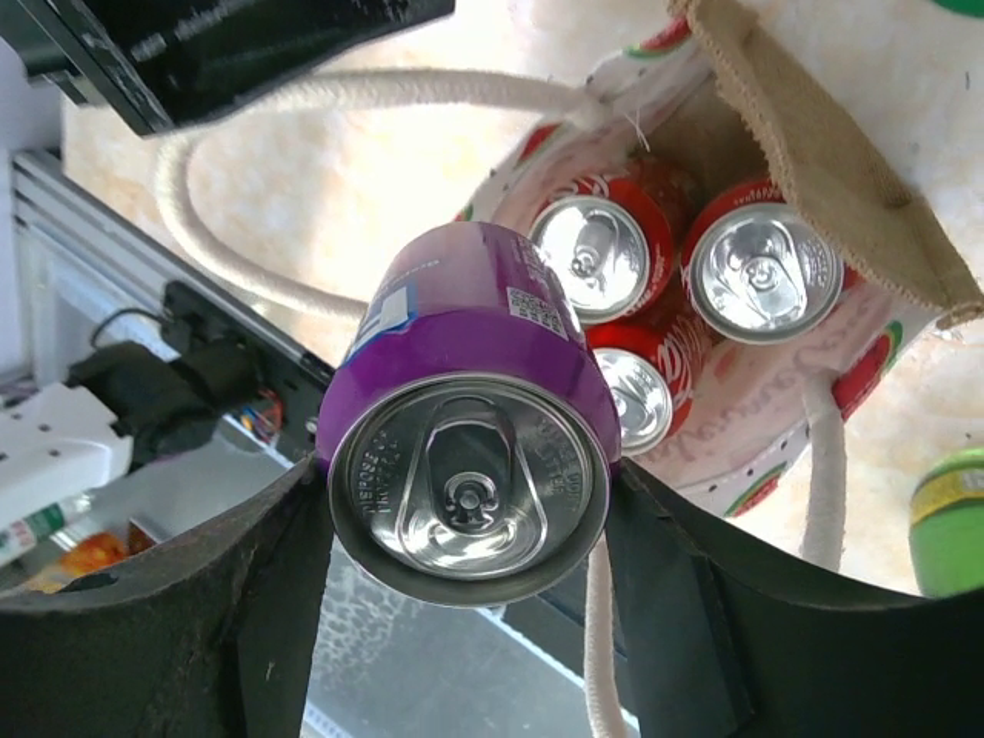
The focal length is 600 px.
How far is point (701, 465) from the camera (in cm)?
27.6
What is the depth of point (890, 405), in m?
0.332
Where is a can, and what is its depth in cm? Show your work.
Location: (469, 422)
Edge pixels: (329, 483), (594, 360)
Size in pixels = √((594 − 329)² + (483 − 360)²) = 292 px
Real size ≈ 5.8 cm
Distance from the camera = focal length × real size ÷ size in pixels = 600 × 5.8 ÷ 292 = 11.9 cm
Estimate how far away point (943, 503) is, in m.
0.304
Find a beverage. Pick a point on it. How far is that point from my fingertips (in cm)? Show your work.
Where the fingertips would meet: pixel (476, 456), depth ≈ 14.9 cm
Beverage: pixel (606, 231), depth ≈ 24.4 cm
Forward = object depth − fingertip depth = 24.4 − 14.9 = 9.5 cm
Right of the fingertips ≈ 5.0 cm
Down from the fingertips ≈ -7.8 cm
Total distance = √(forward² + right² + down²) = √(9.5² + 5.0² + (-7.8)²) = 13.3 cm
